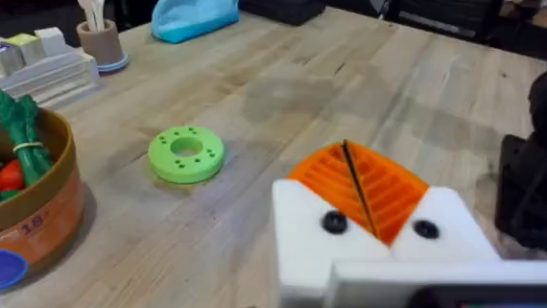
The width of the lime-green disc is 0.085 m.
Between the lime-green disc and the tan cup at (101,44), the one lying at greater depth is the tan cup.
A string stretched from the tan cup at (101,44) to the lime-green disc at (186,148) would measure 0.250 m.
